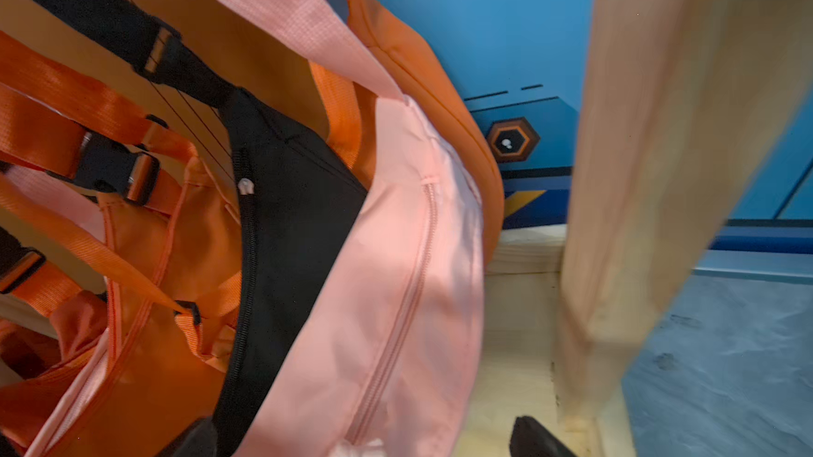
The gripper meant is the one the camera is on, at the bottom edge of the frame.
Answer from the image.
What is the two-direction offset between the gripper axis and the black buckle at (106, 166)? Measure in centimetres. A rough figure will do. In the gripper's frame, pointing the fingers straight at the black buckle at (106, 166) calls for a shift of 20 centimetres left and 4 centimetres up.
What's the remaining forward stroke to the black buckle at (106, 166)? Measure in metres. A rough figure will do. The black buckle at (106, 166): 0.18 metres.
